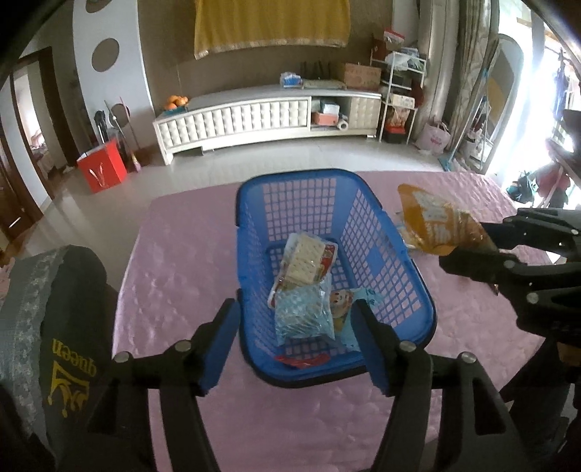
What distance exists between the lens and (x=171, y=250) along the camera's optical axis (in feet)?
1.19

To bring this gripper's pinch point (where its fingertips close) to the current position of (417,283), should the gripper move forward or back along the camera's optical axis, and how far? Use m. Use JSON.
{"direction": "forward", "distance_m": 0.059}

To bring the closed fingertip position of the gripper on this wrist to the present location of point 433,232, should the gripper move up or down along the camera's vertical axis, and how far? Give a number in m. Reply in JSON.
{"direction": "up", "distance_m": 0.041}

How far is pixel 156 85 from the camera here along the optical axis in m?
1.15

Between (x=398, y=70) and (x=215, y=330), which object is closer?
(x=215, y=330)

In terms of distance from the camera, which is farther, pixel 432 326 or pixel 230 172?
pixel 230 172

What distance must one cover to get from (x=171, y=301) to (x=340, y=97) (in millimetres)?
1655

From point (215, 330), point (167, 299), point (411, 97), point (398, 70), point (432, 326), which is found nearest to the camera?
point (215, 330)

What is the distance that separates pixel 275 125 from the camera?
1.38 metres

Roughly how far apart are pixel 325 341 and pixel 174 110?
5.195ft

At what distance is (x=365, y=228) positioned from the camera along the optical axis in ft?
0.94

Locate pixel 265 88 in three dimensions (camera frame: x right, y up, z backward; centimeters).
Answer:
(-19.7, 108.9, -128.9)

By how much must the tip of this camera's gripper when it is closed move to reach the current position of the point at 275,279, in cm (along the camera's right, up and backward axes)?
(-2.5, -1.7, -18.3)

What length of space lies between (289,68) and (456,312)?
5.854ft

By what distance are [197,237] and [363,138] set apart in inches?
64.29

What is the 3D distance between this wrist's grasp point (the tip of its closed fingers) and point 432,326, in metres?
0.13

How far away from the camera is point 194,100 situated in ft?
4.08

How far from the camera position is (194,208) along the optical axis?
1.423 feet

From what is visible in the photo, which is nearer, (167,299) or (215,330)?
(215,330)

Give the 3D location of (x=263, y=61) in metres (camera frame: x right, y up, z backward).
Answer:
(-0.220, 1.340, -1.226)

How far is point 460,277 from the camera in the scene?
1.053ft

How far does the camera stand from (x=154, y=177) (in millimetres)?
1302

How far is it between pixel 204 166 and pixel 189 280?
4.023 feet

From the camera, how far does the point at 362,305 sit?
101mm

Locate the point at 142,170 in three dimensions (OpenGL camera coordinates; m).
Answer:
(-1.166, 0.563, -1.374)

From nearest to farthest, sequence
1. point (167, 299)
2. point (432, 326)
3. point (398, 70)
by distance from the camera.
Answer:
point (432, 326) → point (167, 299) → point (398, 70)

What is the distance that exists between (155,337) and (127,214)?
1199 millimetres
